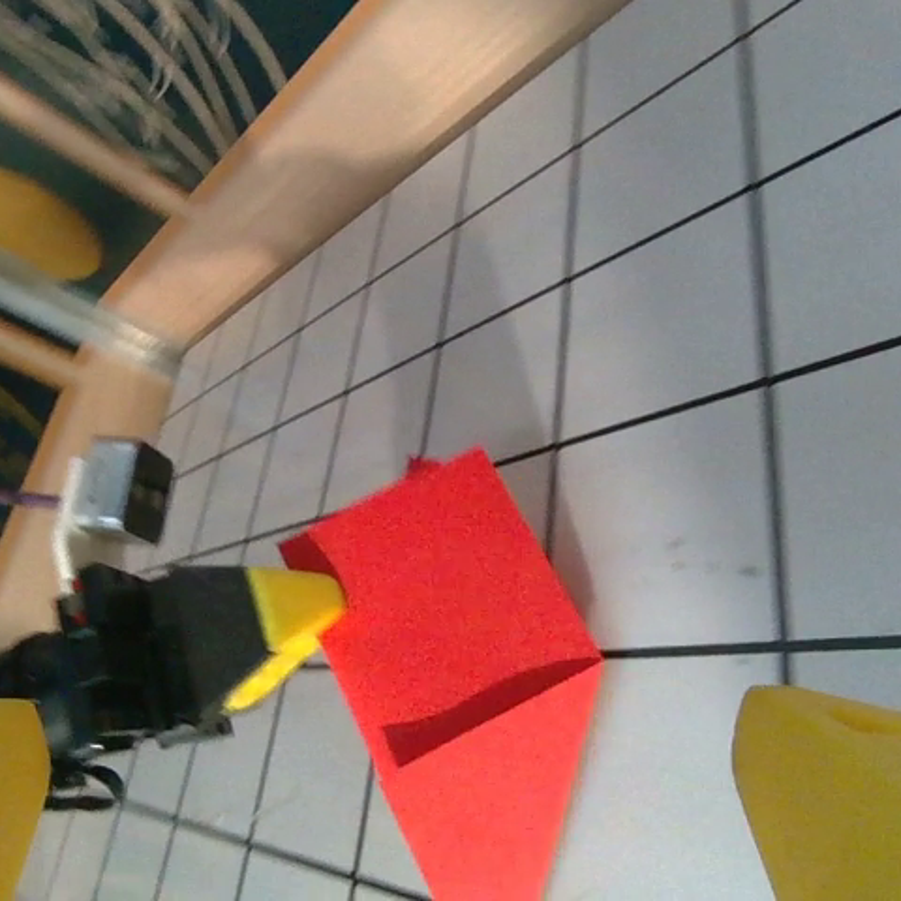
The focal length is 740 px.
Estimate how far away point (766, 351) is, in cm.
28.3
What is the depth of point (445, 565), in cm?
29.4
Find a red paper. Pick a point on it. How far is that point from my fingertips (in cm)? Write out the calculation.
Where the fingertips would meet: at (383, 732), depth: about 9.3 cm
Red paper: at (462, 652), depth: about 27.9 cm
Ahead = object depth - fingertip depth = 27.9 - 9.3 = 18.6 cm
Right of the fingertips: about 3.4 cm
Down from the fingertips: about 3.9 cm
Total distance = sqrt(ahead^2 + right^2 + down^2) = sqrt(18.6^2 + 3.4^2 + 3.9^2) = 19.3 cm
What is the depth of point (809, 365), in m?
0.267
